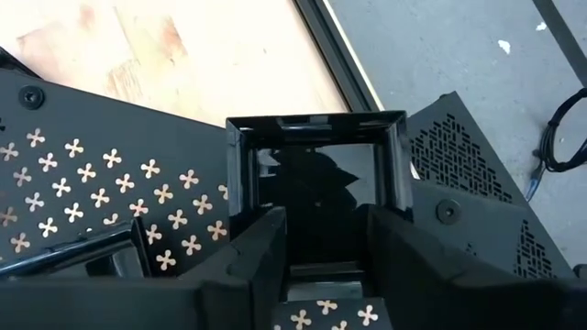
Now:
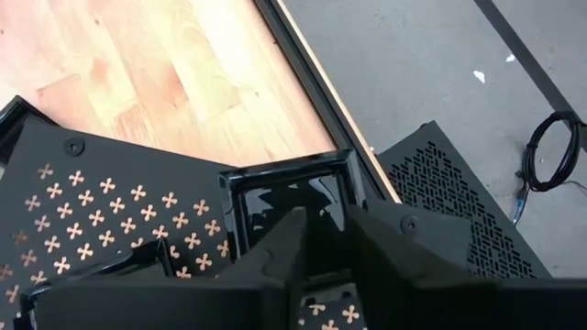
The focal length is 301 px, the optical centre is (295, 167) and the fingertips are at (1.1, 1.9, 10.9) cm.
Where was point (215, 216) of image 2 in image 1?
[207, 191]
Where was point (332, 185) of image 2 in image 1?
[366, 154]
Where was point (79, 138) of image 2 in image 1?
[38, 87]
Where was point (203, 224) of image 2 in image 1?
[191, 199]
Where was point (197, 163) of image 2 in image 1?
[189, 125]
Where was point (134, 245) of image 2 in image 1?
[107, 222]
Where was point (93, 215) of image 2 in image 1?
[57, 184]
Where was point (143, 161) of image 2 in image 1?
[120, 120]
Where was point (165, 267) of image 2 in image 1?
[140, 251]
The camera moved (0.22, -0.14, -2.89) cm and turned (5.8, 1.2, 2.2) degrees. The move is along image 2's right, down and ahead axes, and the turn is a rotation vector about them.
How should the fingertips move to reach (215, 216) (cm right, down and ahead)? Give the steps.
Match in image 1: (207, 191)
Lens distortion: small
With the camera's turn undone = (207, 191) rotated by (-5.8, -1.2, -2.2) degrees = (200, 226)
Parallax in x = 200 - 215 = -15 px
Pixels from centre = 200 - 295 = -95 px
Depth = (focal length × move right - pixels from centre × move ahead) / parallax = (301 × 0.22 - (-95) × (-2.89)) / (-15) = (66.22 - 274.55) / (-15) = -208.33 / (-15) = 13.9 cm
Right of the camera = (x - centre x) × depth / focal length = (215 - 295) × 13.9 / 301 = -3.7 cm
Down from the camera = (y - centre y) × depth / focal length = (216 - 167) × 13.9 / 301 = 2.3 cm
From the fingertips = (right, down, depth) - fingertips = (-3.7, 2.3, 13.9) - (1.1, 1.9, 10.9) = (-4.8, 0.4, 3.0) cm
If I closed now, would that point be between the fingertips? no
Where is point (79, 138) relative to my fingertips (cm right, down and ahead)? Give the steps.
Match in image 1: (38, 87)
Lens distortion: small
With the camera's turn undone = (38, 87) rotated by (-5.8, -1.2, -2.2) degrees = (30, 128)
Parallax in x = 30 - 79 = -49 px
Pixels from centre = 30 - 295 = -265 px
Depth = (focal length × move right - pixels from centre × move ahead) / parallax = (301 × 0.22 - (-265) × (-2.89)) / (-49) = (66.22 - 765.85) / (-49) = -699.63 / (-49) = 14.3 cm
Right of the camera = (x - centre x) × depth / focal length = (79 - 295) × 14.3 / 301 = -10.3 cm
Down from the camera = (y - centre y) × depth / focal length = (138 - 167) × 14.3 / 301 = -1.4 cm
From the fingertips = (right, down, depth) - fingertips = (-10.3, -1.4, 14.3) - (1.1, 1.9, 10.9) = (-11.4, -3.3, 3.4) cm
If I closed now, would that point be between the fingertips? no
